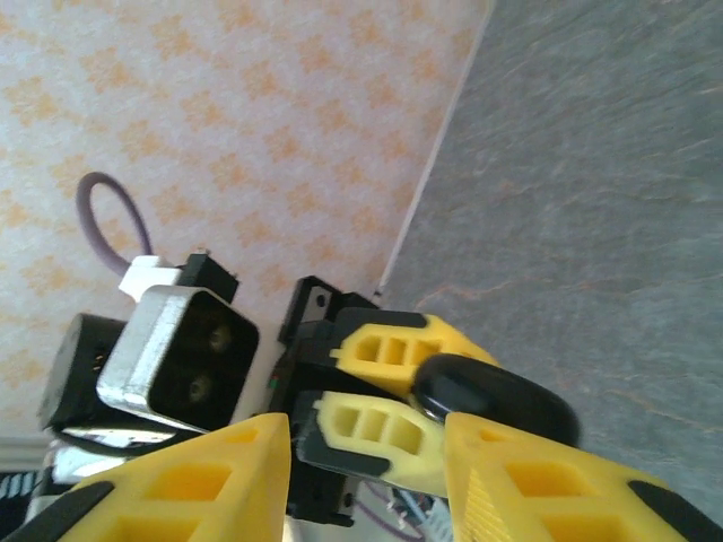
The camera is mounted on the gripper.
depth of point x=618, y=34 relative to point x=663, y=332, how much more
roughly 10.8 cm

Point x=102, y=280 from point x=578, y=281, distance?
roughly 62.0 cm

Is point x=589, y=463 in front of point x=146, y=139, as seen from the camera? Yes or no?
yes

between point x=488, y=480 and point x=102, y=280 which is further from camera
point x=102, y=280

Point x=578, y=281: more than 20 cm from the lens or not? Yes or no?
yes

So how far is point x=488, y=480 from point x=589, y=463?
roughly 1.7 cm

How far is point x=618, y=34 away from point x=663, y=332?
roughly 33.1 cm

